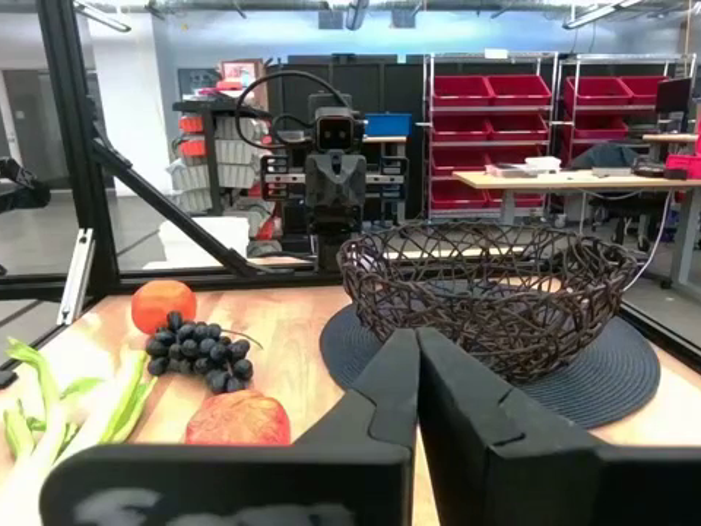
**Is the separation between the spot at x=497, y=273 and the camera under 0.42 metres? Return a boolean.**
False

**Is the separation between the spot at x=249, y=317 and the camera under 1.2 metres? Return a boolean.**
True

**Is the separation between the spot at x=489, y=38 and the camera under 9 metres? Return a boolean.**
True

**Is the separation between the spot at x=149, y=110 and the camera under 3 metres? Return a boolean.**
False

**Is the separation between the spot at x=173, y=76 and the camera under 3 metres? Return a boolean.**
False

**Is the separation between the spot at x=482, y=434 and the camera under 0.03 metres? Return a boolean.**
False

